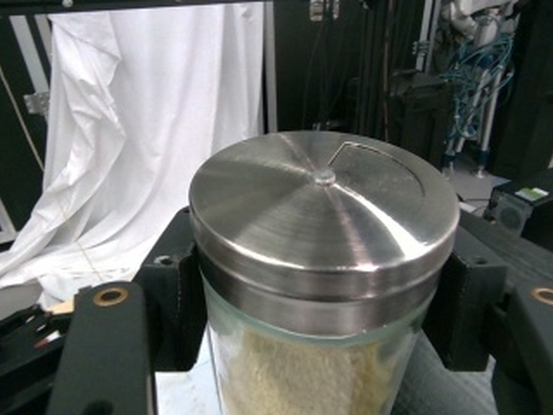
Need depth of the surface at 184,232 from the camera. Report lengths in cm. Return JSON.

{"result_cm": 8.7}

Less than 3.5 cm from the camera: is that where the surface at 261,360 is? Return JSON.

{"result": false}

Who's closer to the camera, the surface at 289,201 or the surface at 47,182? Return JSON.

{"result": "surface at 289,201"}

